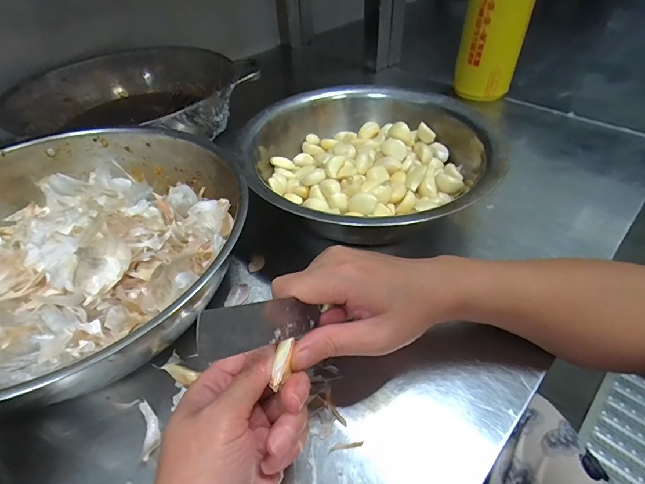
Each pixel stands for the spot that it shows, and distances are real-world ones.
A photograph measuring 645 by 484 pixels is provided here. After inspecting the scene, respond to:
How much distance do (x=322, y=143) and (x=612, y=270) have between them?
0.342m

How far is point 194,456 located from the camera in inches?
6.73

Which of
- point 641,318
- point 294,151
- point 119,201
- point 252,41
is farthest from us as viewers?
point 252,41

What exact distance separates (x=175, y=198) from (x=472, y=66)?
55.2 centimetres

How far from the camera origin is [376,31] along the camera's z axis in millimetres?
763

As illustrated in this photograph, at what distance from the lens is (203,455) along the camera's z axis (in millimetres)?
171

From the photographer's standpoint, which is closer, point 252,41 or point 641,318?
point 641,318

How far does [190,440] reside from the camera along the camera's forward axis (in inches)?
6.89

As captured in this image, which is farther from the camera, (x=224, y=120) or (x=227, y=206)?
(x=224, y=120)

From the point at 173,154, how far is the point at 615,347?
17.91 inches

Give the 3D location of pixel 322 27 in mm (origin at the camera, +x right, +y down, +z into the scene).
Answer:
(1, -518, 905)

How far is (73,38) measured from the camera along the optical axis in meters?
0.906

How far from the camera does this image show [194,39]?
3.240 feet

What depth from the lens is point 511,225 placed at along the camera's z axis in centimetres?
41.9

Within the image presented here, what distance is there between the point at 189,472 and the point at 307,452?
0.368 ft

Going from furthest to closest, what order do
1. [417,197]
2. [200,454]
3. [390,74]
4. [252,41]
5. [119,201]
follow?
[252,41] → [390,74] → [417,197] → [119,201] → [200,454]

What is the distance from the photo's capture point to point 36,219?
1.107ft

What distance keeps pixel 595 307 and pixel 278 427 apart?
9.07 inches

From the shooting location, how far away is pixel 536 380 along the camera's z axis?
290 mm

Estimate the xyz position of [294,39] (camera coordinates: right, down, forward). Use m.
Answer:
(-0.071, -0.509, 0.941)

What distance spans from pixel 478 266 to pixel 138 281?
10.52 inches

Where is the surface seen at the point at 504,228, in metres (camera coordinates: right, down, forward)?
(0.201, -0.015, 0.415)

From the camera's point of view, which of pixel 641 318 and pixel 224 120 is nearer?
pixel 641 318
